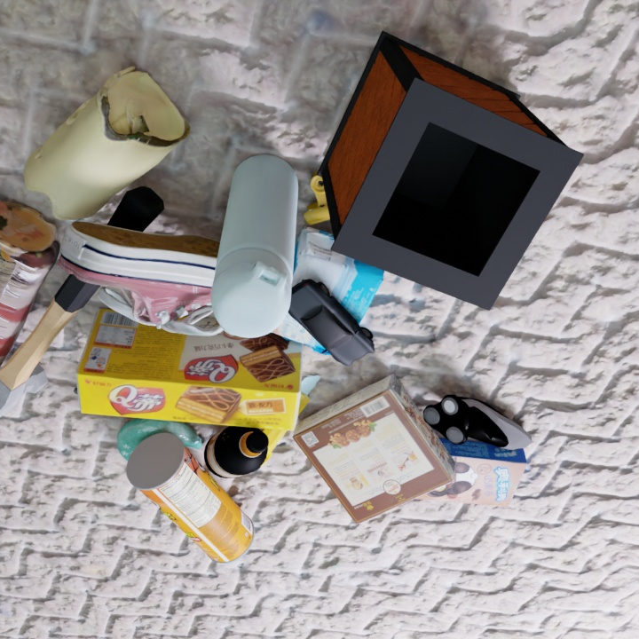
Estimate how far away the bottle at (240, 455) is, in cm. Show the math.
Edge pixels: (203, 452), (268, 452)
True span across the line of sight ~ 7.4 cm
Apparent span = 268 - 203 = 65 px
Focal length ~ 810 px
Depth = focal length * true span / apparent span = 810 * 7.4 / 65 = 92.2 cm
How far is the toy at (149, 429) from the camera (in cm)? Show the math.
Edge pixels: (116, 446), (200, 436)
True span across the line of sight ~ 10.5 cm
Apparent span = sqrt((200 - 116)**2 + (446 - 436)**2) = 85 px
Depth = focal length * true span / apparent span = 810 * 10.5 / 85 = 100.1 cm
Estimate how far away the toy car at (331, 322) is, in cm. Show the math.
Edge pixels: (293, 286), (364, 356)
True span across the line of sight ~ 9.9 cm
Apparent span = sqrt((364 - 293)**2 + (356 - 286)**2) = 100 px
Depth = focal length * true span / apparent span = 810 * 9.9 / 100 = 80.2 cm
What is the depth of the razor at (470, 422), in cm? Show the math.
Edge pixels: (423, 418), (530, 437)
True span across the line of sight ~ 13.1 cm
Apparent span = sqrt((530 - 423)**2 + (437 - 418)**2) = 109 px
Depth = focal length * true span / apparent span = 810 * 13.1 / 109 = 97.3 cm
